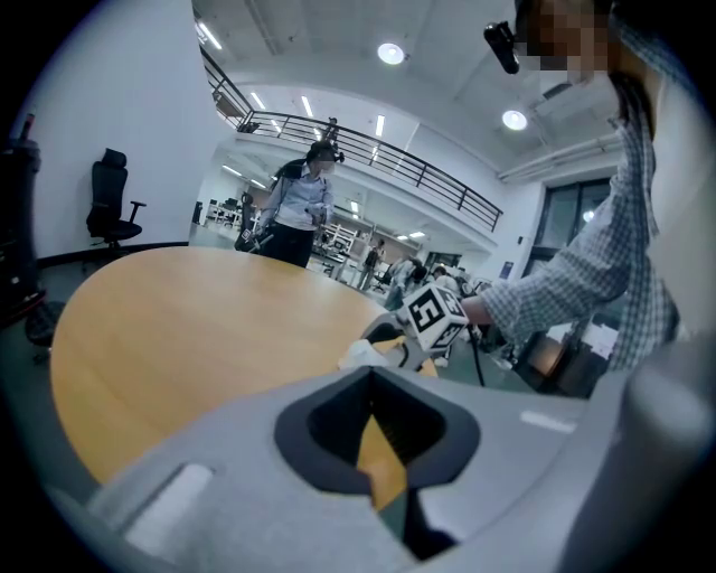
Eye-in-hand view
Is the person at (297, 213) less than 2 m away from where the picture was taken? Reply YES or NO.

YES

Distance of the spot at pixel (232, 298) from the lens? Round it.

0.4 m

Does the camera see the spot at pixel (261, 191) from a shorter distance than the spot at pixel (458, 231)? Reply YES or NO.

NO

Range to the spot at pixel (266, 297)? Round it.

0.4 m

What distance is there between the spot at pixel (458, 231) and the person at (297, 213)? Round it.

3.6 m

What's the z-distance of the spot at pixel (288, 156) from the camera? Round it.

2.9 m

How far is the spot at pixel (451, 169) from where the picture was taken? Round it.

3.4 m

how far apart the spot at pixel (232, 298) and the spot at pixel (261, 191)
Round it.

6.5 m

